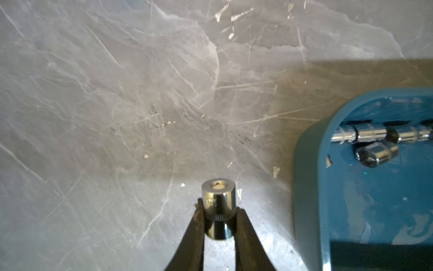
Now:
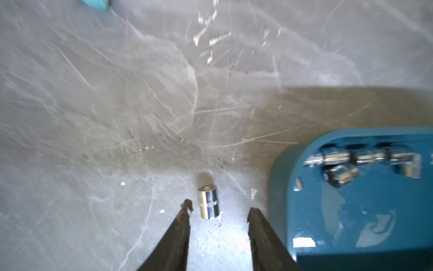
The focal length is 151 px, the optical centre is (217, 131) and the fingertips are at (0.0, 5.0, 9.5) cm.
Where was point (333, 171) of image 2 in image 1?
[368, 149]
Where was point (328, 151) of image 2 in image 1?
[362, 127]
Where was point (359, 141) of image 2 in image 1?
[400, 118]
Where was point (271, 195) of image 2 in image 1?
[295, 174]
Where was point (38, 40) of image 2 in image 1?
[75, 24]
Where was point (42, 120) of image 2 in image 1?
[77, 95]
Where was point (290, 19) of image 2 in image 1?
out of view
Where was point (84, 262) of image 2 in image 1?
[111, 228]
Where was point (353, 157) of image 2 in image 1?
[392, 134]
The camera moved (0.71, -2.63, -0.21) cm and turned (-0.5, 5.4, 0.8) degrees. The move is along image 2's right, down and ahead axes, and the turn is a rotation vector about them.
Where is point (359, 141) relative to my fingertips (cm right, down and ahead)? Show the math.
Same point in image 1: (400, 118)
Lens distortion: small
Corrected for the turn = (400, 118) rotated by (0.5, -5.4, -0.8) degrees = (368, 116)
Parallax in y = 116 − 141 = -25 px
Pixels from centre = 116 − 131 = -15 px
Depth = (focal length × move down − pixels from centre × move ahead) / parallax = (151 × (-2.63) − (-15) × (-0.21)) / (-25) = (-397.13 − 3.15) / (-25) = -400.28 / (-25) = 16.0 cm
Right of the camera = (x − centre x) × depth / focal length = (359 − 217) × 16.0 / 151 = 15.0 cm
Down from the camera = (y − centre y) × depth / focal length = (141 − 131) × 16.0 / 151 = 1.1 cm
Offset = (right, down, depth) − fingertips = (15.0, 1.1, 16.0) − (0.0, 5.0, 9.5) = (15.0, -3.9, 6.5) cm
Between the fingers? no
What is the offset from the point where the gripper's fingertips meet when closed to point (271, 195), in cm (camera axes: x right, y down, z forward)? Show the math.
Same point in image 1: (295, 174)
Lens distortion: small
Corrected for the turn = (295, 174) rotated by (0.5, -5.4, -0.8) degrees = (278, 170)
Parallax in y = 170 − 195 = -25 px
Pixels from centre = 170 − 131 = 39 px
Depth = (focal length × move down − pixels from centre × move ahead) / parallax = (151 × (-2.63) − 39 × (-0.21)) / (-25) = (-397.13 − (-8.19)) / (-25) = -388.94 / (-25) = 15.6 cm
Right of the camera ≈ 5.6 cm
Down from the camera ≈ 6.1 cm
Offset = (right, down, depth) − fingertips = (5.6, 6.1, 15.6) − (0.0, 5.0, 9.5) = (5.6, 1.1, 6.1) cm
Between the fingers? no
